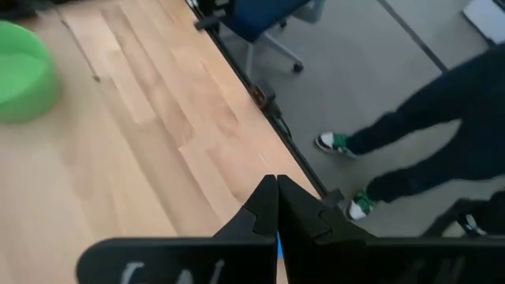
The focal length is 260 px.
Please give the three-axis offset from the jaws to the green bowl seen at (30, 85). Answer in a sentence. It needs 27.0 centimeters to the left, 2.0 centimeters up and 20.0 centimeters forward.
